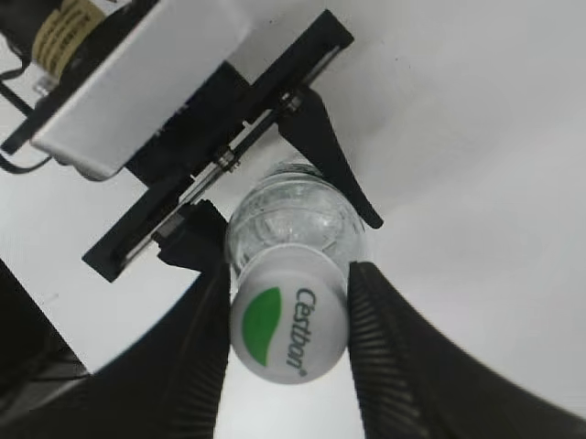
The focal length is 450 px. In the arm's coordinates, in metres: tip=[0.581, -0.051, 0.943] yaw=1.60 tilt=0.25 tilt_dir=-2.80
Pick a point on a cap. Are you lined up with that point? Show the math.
Cap: at (287, 327)
Where the gripper would land: (290, 296)
Offset right in the picture: about 0.000 m
Offset up in the picture: about -0.005 m
Picture right, in the arm's axes = (cos(yaw), sin(yaw)) = (cos(1.60), sin(1.60)) = (-0.029, 1.000)
Picture up, in the arm's axes = (-sin(yaw), cos(yaw)) = (-1.000, -0.029)
Move = offset right * picture right + offset up * picture up = 0.000 * (-0.029, 1.000) + (-0.005) * (-1.000, -0.029) = (0.005, 0.000) m
New position = tip + move = (0.581, -0.051) + (0.005, 0.000) = (0.586, -0.051) m
Length of the move = sqrt(0.005^2 + 0.000^2) = 0.005 m
Lined up (within 0.02 m)? 0.005 < 0.02, so yes
